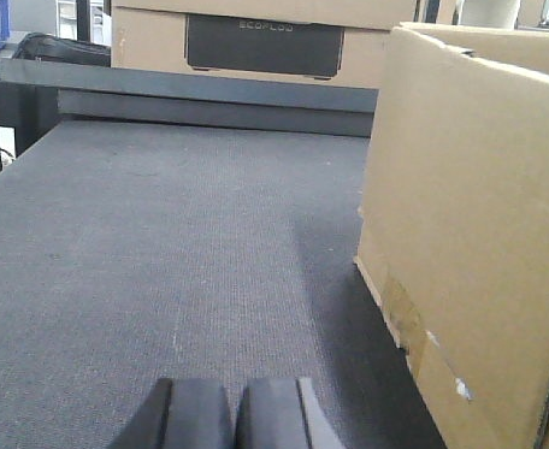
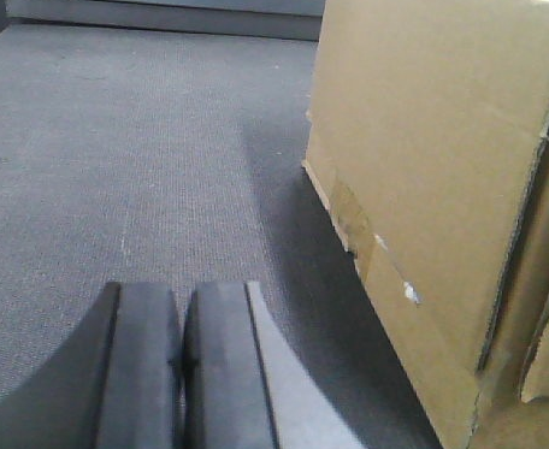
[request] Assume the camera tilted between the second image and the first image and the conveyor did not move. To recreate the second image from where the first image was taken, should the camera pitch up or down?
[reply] down
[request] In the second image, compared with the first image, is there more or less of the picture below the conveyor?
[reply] more
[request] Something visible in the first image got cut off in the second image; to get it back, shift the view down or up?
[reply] up
